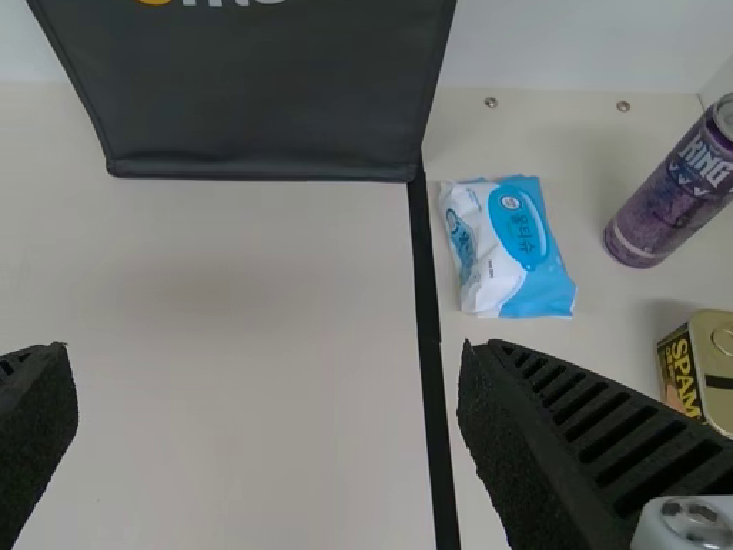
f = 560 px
Looking at the wipes pack at column 504, row 250, how wide is it (inches)?
Answer: Around 3.1 inches across.
What is the longest dimension of the wipes pack at column 504, row 250 (inches)?
Answer: Looks like 4.6 inches.
How far from the camera would you say the wipes pack at column 504, row 250 is (inches)?
Answer: Approximately 17.4 inches.
Estimate how far from the lens the purple can at column 713, row 164 is. [inches]
Answer: Depth: 15.2 inches.
